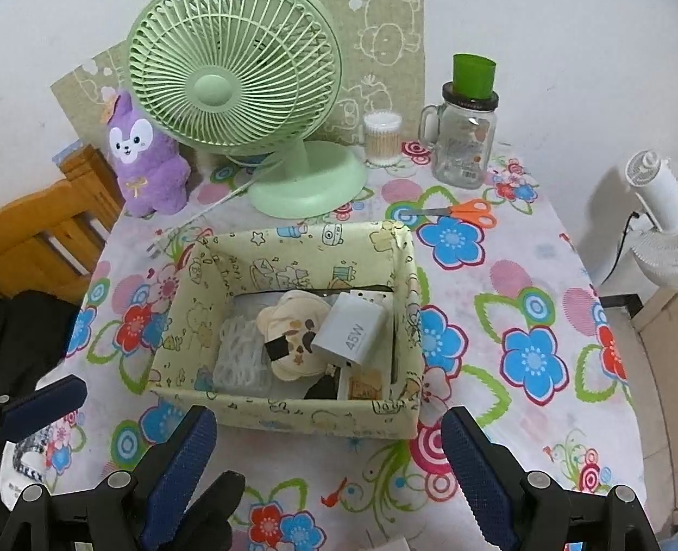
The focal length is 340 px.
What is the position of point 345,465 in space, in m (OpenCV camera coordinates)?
(0.007, 0.163, 0.256)

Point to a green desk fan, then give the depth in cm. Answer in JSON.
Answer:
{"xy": [244, 92], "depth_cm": 25.9}

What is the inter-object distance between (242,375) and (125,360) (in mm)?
183

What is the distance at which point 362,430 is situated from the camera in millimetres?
219

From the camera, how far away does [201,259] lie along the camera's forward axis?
0.984 feet

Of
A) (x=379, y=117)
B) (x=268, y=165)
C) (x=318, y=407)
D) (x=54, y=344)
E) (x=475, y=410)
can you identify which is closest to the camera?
(x=318, y=407)

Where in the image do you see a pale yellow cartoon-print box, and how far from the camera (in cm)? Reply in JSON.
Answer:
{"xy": [287, 412], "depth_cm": 19.7}

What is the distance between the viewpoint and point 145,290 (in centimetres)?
40.5

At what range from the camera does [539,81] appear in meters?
0.43

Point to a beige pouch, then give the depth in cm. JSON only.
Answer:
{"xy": [290, 342], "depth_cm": 29.1}

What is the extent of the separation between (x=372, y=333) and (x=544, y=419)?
0.19 meters

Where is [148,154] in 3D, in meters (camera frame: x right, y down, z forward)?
(-0.281, -0.192, 0.421)

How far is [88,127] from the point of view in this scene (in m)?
0.44

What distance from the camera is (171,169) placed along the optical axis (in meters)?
0.45

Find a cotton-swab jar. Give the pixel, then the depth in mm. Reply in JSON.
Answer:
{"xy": [382, 138], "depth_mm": 459}

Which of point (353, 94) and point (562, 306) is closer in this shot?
point (562, 306)

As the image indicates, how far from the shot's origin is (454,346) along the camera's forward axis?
1.026ft

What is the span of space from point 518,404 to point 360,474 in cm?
16.3

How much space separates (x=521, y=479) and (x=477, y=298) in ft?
0.97

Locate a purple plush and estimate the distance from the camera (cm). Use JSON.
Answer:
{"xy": [143, 160], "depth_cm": 42.2}

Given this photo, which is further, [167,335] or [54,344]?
[54,344]

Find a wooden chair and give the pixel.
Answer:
[21,238]

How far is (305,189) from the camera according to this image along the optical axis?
451mm
